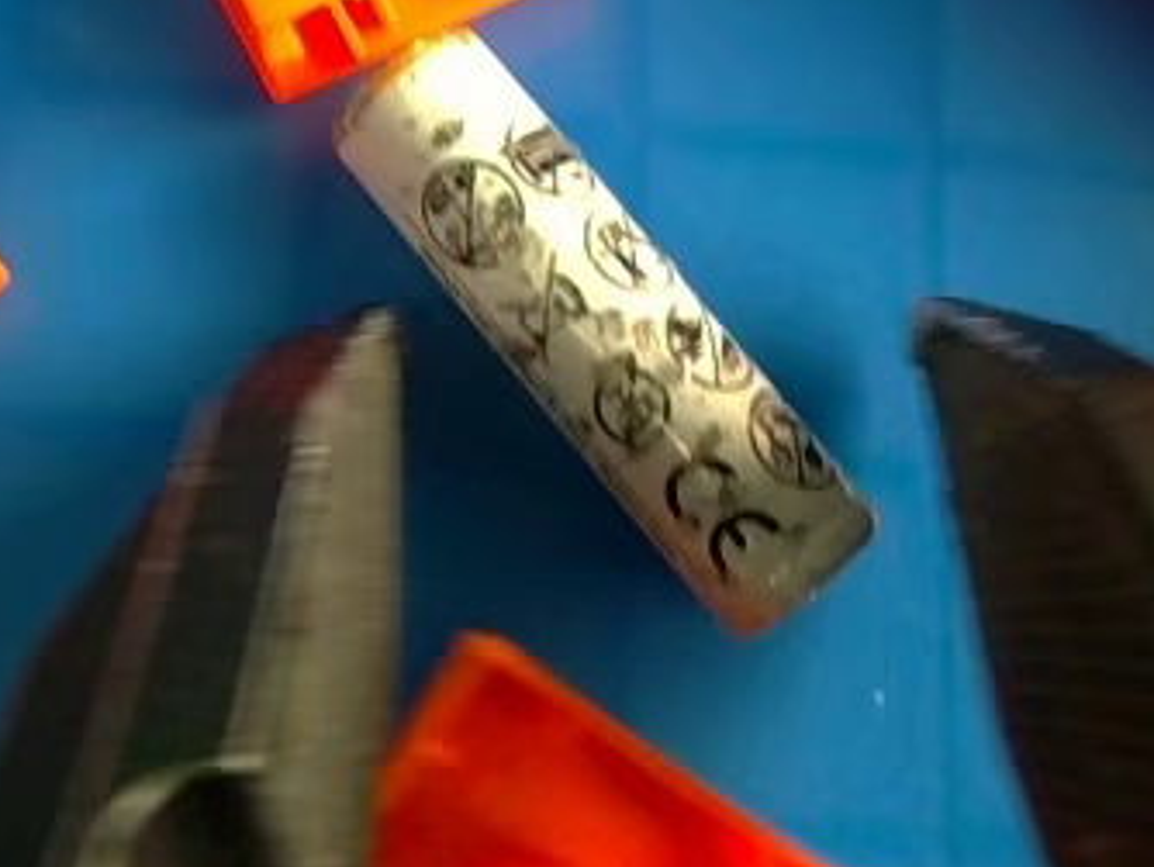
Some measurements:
Estimate the distance from the camera to the blue bin. Report lengths in centimeters.
Answer:
Approx. 12.4 cm
What length does the silver battery have? Report lengths in centimeters.
Answer:
Approx. 5.1 cm
Judging by the image, how wide do you think the silver battery is? Report lengths in centimeters.
Answer:
Approx. 1.4 cm
